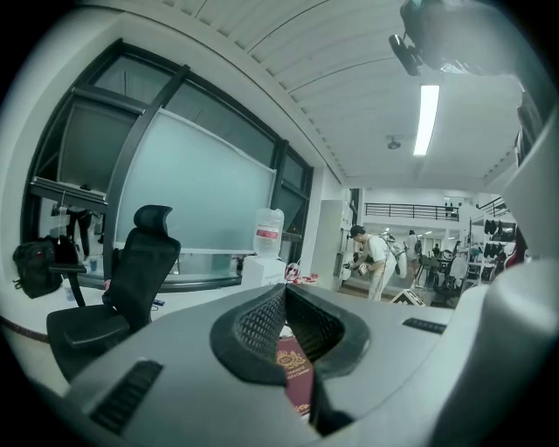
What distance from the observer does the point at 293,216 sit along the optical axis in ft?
8.30

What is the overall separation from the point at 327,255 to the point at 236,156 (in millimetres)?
1993

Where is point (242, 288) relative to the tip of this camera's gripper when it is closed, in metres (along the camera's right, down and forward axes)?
(-0.379, 0.578, 1.044)

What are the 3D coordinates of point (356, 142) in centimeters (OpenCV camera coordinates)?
(130.6, -138.6, 191.4)

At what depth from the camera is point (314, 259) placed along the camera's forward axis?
226.7 cm

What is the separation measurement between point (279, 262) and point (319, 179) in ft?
6.28

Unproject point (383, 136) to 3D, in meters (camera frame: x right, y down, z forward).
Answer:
(1.610, -1.364, 1.574)

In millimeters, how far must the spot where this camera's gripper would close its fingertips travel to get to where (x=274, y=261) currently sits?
1115

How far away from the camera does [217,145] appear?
1218 millimetres

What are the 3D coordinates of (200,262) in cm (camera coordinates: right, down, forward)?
(-91.0, 45.1, 131.9)

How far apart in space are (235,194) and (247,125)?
0.99 metres

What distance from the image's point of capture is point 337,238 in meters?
2.07

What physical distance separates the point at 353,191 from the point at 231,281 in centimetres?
676.7

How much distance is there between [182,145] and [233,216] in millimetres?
910

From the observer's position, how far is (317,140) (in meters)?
2.00

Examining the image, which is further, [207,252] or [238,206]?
[238,206]

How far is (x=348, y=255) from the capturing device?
8.530 feet

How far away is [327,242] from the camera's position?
7.147ft

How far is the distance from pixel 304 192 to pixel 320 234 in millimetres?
895

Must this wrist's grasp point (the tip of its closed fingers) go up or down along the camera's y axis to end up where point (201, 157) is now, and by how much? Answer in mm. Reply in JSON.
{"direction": "up", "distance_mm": 693}

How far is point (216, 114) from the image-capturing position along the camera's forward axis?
3.891 ft

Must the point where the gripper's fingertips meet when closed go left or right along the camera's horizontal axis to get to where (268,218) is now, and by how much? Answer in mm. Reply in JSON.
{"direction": "left", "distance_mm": 121}

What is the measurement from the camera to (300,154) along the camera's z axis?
224.4cm

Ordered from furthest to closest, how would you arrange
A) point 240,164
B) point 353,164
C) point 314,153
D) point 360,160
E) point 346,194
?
point 346,194 → point 353,164 → point 360,160 → point 314,153 → point 240,164

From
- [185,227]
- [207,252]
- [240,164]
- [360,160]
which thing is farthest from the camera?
[360,160]

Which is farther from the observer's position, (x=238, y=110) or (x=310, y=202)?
(x=310, y=202)

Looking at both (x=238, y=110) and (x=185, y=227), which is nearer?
(x=185, y=227)
